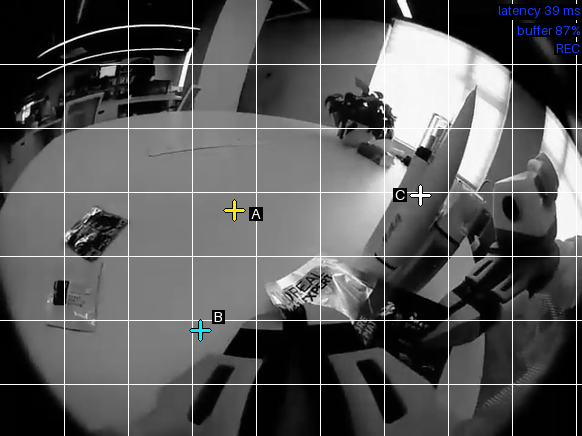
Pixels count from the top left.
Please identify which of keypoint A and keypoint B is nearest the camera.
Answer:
Keypoint B
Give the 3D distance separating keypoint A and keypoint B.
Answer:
~13.6 centimeters
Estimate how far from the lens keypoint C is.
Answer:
~11.3 centimeters
